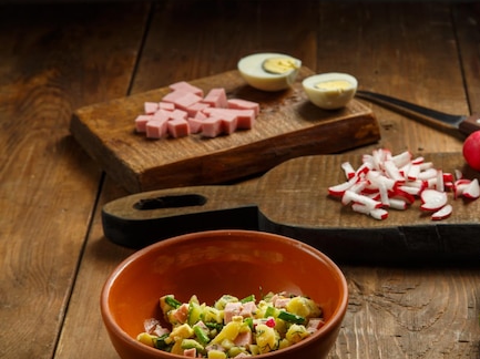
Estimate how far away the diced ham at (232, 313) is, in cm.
174.0
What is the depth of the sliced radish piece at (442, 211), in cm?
217.8
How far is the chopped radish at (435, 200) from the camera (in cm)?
222.3
